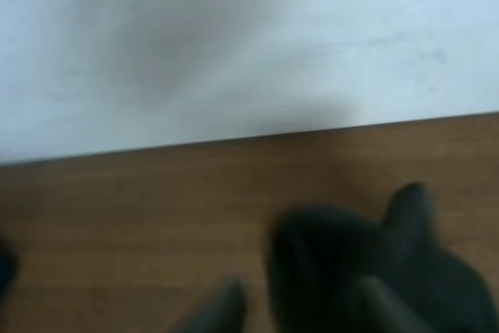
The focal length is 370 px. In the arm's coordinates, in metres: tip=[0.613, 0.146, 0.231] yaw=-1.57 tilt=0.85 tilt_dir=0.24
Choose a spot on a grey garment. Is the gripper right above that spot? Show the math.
Grey garment: pixel (443, 296)
Where the gripper would land: (372, 304)
Gap right in the picture ≈ 0.055 m
Gap up in the picture ≈ 0.006 m
Picture right, in the arm's axes = (cos(yaw), sin(yaw)) = (cos(-1.57), sin(-1.57)) = (0.001, -1.000)
Picture up, in the arm's axes = (-sin(yaw), cos(yaw)) = (1.000, 0.001)
Move = gap right × picture right + gap up × picture up = 0.055 × (0.001, -1.000) + 0.006 × (1.000, 0.001) = (0.006, -0.055) m
Target = tip + move = (0.613, 0.146) + (0.006, -0.055) = (0.619, 0.091) m
Distance to move = √(0.006² + (-0.055)²) = 0.055 m
Lined up (within 0.02 m)? 0.055 ≥ 0.02, so no
